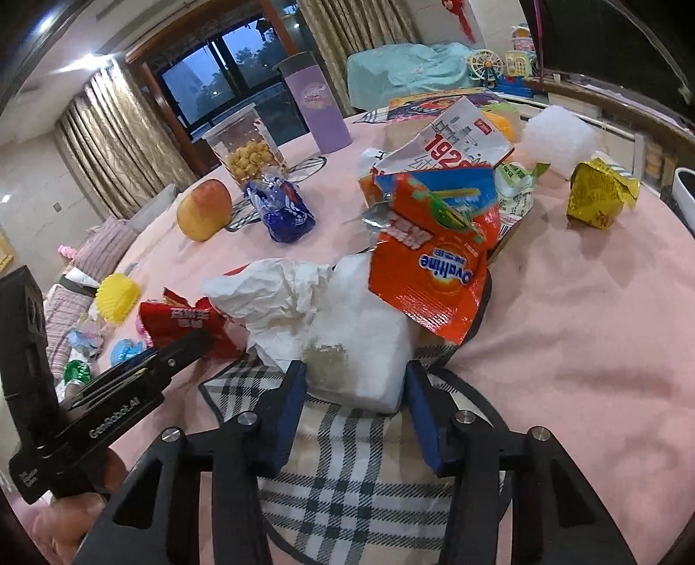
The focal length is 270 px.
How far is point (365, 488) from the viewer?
8.9 cm

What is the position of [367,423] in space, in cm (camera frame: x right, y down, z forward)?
(0.6, 5.5, 10.9)

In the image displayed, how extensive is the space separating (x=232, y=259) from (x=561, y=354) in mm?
286

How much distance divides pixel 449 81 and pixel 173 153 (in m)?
2.36

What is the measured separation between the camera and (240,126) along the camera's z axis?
351mm

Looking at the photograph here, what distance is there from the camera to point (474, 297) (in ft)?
0.38

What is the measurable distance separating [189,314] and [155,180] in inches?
105.38

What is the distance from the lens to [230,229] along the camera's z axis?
0.32m

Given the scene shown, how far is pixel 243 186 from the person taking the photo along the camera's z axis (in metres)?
0.41

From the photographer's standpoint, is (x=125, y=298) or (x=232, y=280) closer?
(x=232, y=280)

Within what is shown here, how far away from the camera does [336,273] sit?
13.9 centimetres

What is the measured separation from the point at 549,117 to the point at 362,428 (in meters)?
0.30

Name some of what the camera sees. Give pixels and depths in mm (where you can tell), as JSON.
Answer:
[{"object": "orange Ovaltine packet", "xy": [429, 277], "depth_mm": 119}, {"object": "white crumpled tissue wad", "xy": [360, 343], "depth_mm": 110}, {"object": "yellow-gold wrapper", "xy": [602, 195]}, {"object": "white crumpled paper", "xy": [278, 300], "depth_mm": 132}]

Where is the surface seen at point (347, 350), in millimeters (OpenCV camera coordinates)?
(-3, 22, 111)

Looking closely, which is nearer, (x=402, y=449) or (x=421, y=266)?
(x=402, y=449)

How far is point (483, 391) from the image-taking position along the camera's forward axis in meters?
0.10

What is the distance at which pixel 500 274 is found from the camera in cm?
13.6

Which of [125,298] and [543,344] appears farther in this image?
[125,298]
